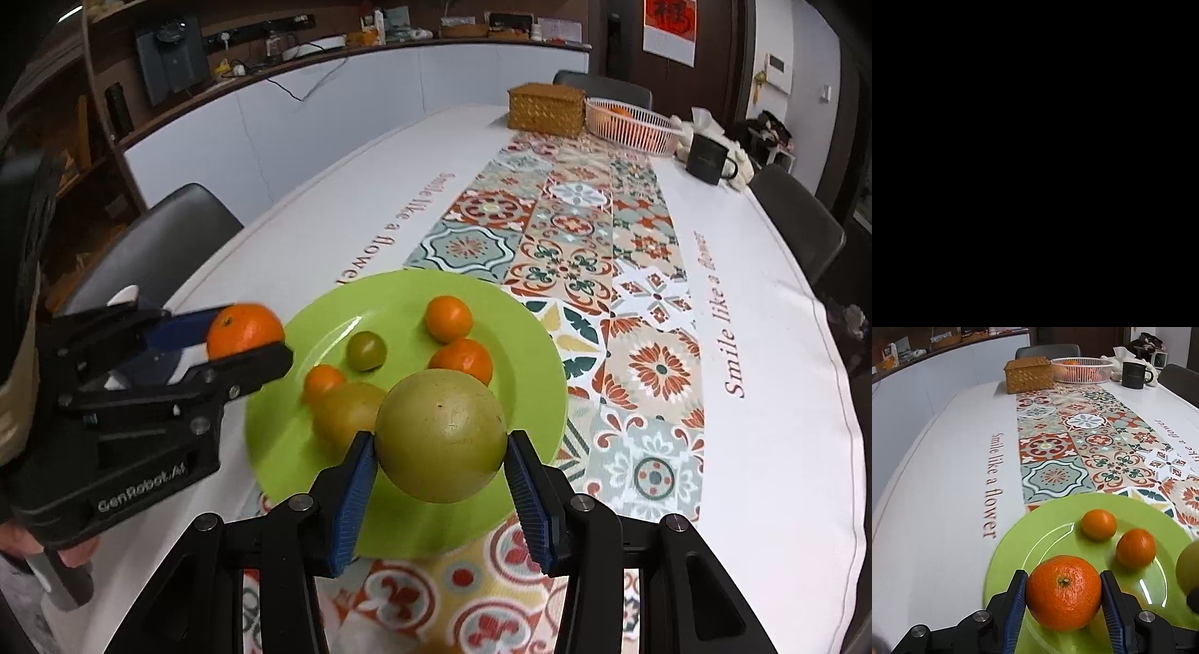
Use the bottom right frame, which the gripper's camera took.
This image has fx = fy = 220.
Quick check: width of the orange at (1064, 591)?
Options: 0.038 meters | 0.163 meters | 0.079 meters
0.038 meters
